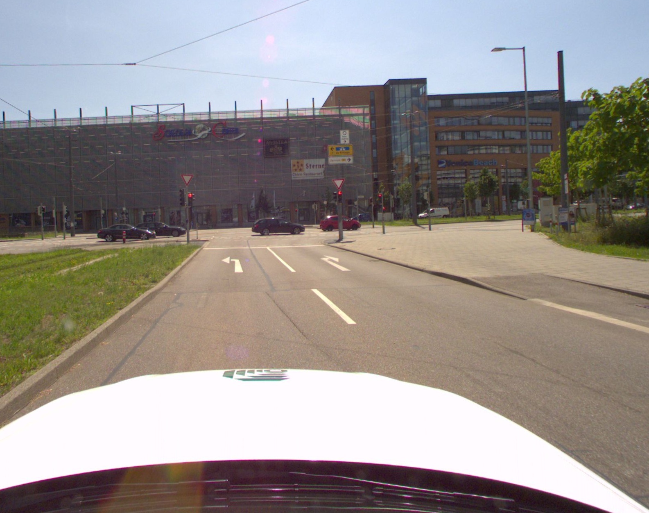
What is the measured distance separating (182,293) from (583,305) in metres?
7.31

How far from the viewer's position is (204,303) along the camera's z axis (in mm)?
7308

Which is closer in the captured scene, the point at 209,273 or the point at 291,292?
the point at 291,292

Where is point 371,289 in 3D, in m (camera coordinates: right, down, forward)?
(0.89, 0.67, 9.03)

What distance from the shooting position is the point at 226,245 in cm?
2330

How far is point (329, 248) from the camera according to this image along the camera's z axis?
2010 centimetres

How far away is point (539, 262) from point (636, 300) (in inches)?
152

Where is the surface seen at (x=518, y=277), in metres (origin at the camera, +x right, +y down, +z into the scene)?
(4.24, 0.42, 10.21)

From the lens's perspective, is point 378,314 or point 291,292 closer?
point 378,314

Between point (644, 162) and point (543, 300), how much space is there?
1076 centimetres

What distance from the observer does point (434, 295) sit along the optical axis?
8.45 metres

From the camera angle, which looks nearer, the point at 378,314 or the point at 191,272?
the point at 378,314

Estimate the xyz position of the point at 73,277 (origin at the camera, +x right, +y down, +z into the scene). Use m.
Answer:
(-6.49, 0.58, 9.29)

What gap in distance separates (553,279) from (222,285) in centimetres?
734

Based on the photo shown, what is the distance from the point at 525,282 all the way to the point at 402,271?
3216 mm

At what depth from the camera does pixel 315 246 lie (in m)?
21.9

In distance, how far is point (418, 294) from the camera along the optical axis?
27.8 feet

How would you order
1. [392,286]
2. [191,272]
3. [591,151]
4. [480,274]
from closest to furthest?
[392,286], [480,274], [191,272], [591,151]

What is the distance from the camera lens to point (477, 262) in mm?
12505

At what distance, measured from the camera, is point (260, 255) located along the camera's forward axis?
661 inches

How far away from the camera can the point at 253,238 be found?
30.6m

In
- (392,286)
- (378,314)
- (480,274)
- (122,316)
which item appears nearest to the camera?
(122,316)

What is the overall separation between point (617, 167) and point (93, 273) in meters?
18.9
